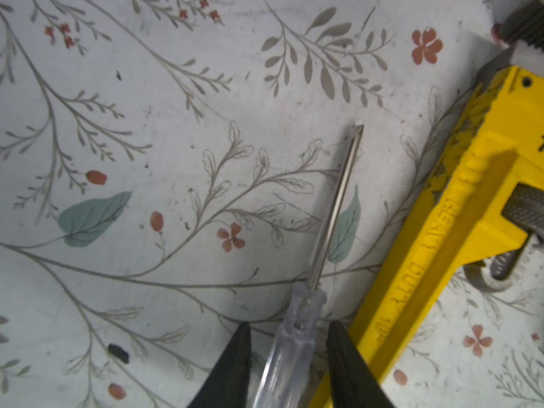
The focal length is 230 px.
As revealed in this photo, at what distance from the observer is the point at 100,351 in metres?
0.106

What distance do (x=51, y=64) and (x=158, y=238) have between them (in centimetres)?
8.3

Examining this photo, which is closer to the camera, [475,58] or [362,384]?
[362,384]

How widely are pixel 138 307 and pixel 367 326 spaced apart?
0.326 ft

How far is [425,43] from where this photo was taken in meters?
0.104

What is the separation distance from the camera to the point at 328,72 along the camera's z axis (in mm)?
104

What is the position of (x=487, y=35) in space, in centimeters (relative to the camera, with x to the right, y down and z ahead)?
(10.5, -7.6, 10.3)

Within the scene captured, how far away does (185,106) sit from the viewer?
0.105m

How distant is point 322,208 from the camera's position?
0.344 feet

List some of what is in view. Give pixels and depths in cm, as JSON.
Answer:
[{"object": "yellow pipe wrench", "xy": [457, 230], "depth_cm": 8.7}]

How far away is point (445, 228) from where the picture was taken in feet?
0.289

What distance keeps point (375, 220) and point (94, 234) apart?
0.413ft

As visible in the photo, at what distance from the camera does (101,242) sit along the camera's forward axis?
4.16 inches

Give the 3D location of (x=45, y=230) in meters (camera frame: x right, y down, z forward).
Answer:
(-0.096, 0.010, 0.106)

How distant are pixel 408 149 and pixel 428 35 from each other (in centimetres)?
5.2

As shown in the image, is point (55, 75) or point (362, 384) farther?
point (55, 75)

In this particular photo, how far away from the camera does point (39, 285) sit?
0.106 metres
